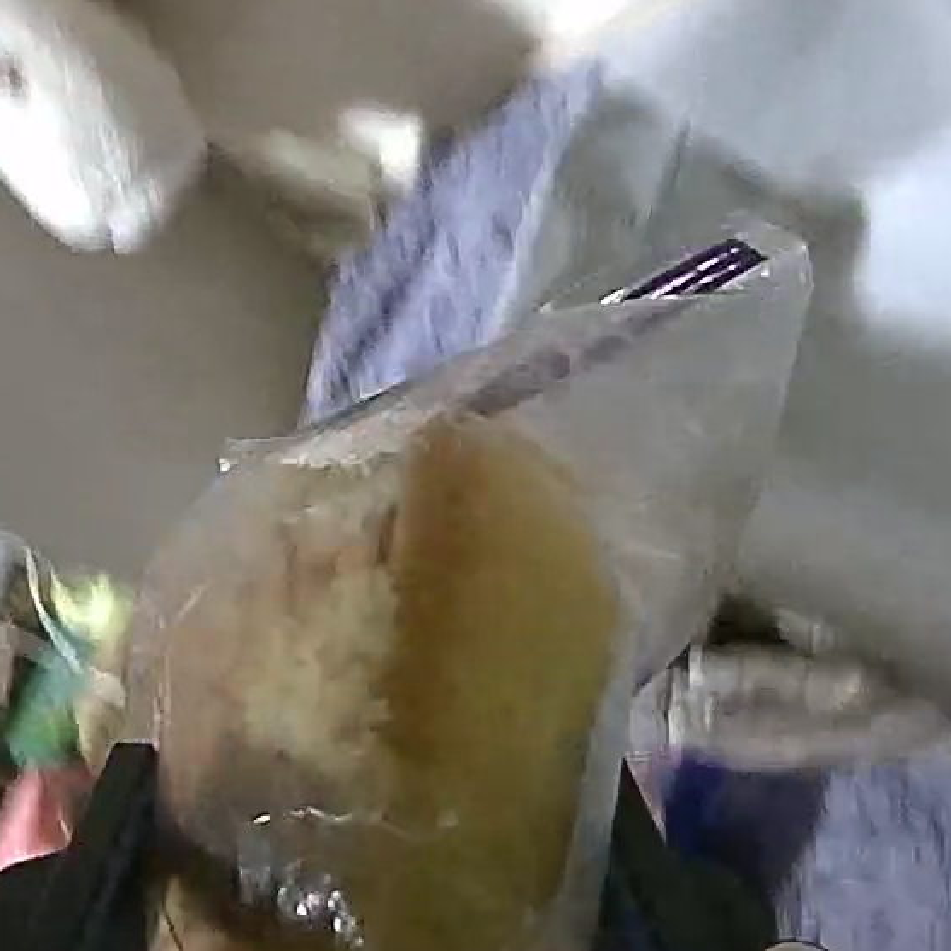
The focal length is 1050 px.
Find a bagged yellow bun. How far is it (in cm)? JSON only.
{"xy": [374, 685], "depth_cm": 10.0}
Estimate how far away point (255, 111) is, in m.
0.752
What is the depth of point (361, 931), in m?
0.097
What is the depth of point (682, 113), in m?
0.293
